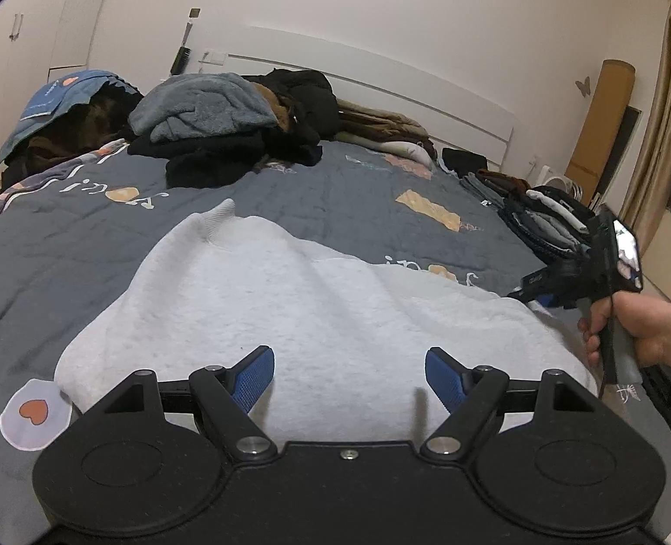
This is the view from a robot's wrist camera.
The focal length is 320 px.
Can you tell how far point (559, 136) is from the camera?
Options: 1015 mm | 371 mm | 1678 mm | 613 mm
1678 mm
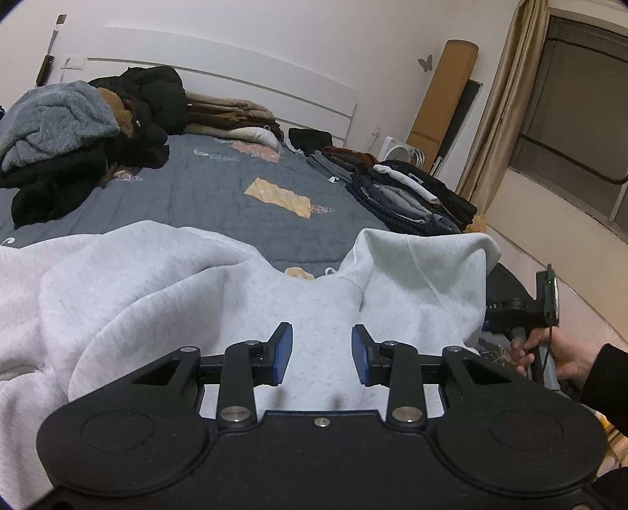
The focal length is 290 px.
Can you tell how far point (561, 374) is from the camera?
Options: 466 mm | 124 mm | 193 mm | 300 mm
300 mm
